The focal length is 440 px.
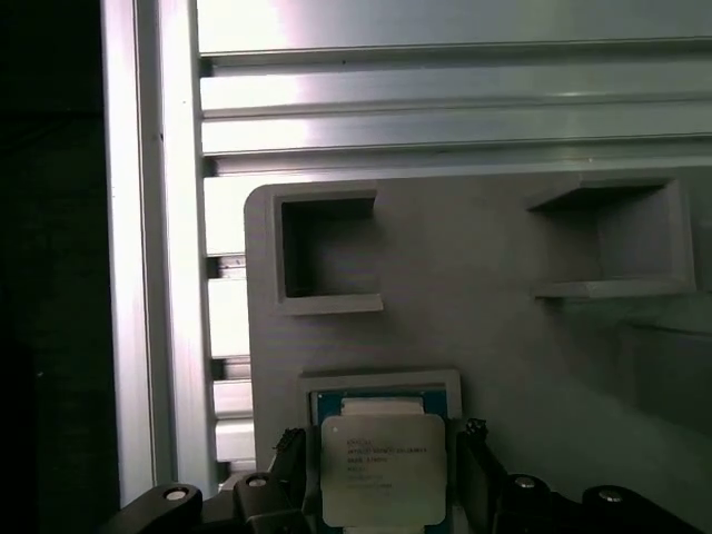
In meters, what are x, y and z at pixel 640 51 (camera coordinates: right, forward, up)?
(0.117, 0.179, 0.091)

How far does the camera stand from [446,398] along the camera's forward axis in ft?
0.506

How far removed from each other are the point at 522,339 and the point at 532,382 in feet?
0.055

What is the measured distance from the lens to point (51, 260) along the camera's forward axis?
0.997 metres

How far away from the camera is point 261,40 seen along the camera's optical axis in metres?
0.175

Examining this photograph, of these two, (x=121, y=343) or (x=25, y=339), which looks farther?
(x=25, y=339)

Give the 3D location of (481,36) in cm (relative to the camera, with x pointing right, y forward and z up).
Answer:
(5.1, 17.6, 9.5)

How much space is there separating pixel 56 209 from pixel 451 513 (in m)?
1.132

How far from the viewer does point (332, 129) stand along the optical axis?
0.574ft

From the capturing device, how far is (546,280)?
168 millimetres

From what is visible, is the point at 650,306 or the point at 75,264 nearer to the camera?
the point at 650,306

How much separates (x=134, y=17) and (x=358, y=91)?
0.307 ft

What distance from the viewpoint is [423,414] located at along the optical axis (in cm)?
15.1

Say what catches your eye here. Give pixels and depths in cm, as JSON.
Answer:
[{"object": "grey tray", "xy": [501, 323], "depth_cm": 16.8}, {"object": "cpu", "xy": [382, 466], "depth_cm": 14.9}]

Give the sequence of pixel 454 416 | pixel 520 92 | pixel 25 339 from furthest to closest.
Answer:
1. pixel 25 339
2. pixel 520 92
3. pixel 454 416

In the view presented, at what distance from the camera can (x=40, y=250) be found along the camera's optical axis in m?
0.997

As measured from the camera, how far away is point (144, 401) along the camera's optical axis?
170 millimetres

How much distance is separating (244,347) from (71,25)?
116.9 cm
